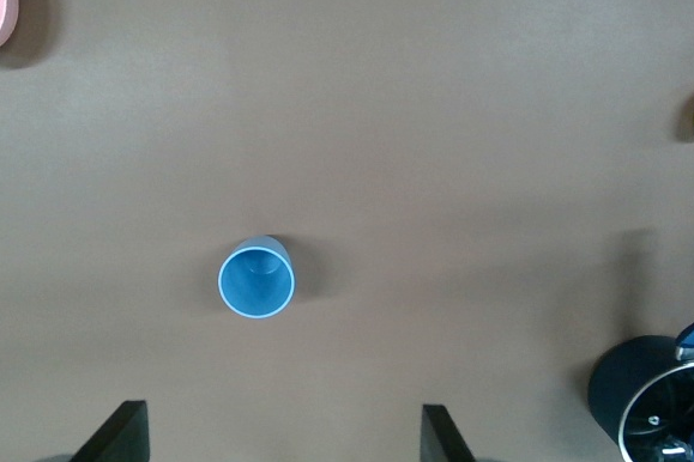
[request] How far must I translate sideways so my jaws align with the cup near <257, 277>?
[reply] 6.3 cm left
[request] How far in front of the end effector tip, along its axis, is the cup near <257, 277>?
[reply] 41.4 cm
